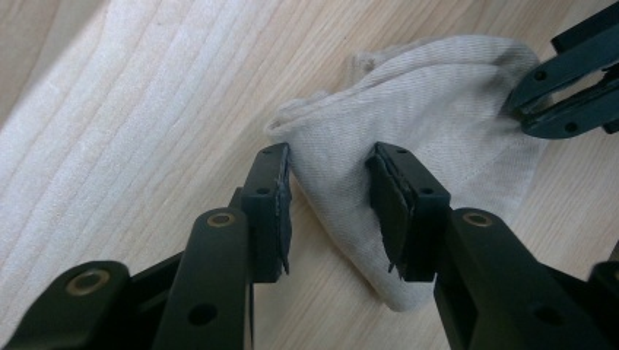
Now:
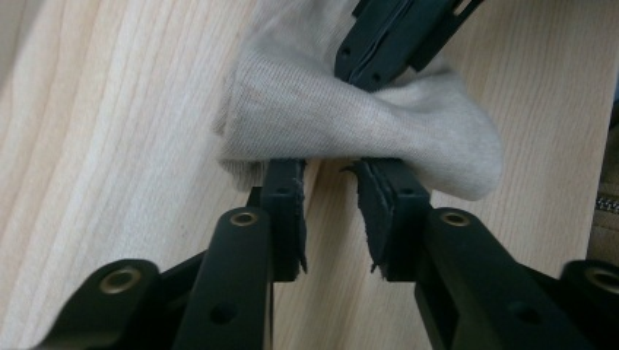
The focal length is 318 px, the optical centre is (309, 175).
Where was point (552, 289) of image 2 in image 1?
on the gripper
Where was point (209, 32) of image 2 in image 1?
[319, 26]
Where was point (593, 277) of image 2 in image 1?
on the gripper
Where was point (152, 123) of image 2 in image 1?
[240, 98]
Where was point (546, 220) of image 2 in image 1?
hidden
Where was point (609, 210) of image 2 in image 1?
hidden
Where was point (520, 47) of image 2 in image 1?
[579, 138]
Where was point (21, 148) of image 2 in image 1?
[101, 79]
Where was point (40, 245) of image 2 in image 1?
[97, 185]
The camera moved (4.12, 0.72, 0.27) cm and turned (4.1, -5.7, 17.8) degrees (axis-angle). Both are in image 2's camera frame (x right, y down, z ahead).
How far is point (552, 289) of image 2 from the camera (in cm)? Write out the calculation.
Same point in image 1: it moves with the camera, so can't triangulate
Estimated depth ≈ 6.3 cm
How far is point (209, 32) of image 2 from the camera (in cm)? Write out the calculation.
Same point in image 1: (319, 26)
Lens distortion: small
With the camera's turn undone = (319, 26) rotated by (-4.1, 5.7, -17.8) degrees = (308, 52)
Parallax in x = 308 - 209 = 99 px
Pixels from centre = 308 - 309 = -1 px
Depth = (focal length · move right - pixels from centre · move ahead) / parallax = (318 · 4.12 - (-1) · 0.27) / 99 = (1310.16 - (-0.27)) / 99 = 1310.43 / 99 = 13.2 cm
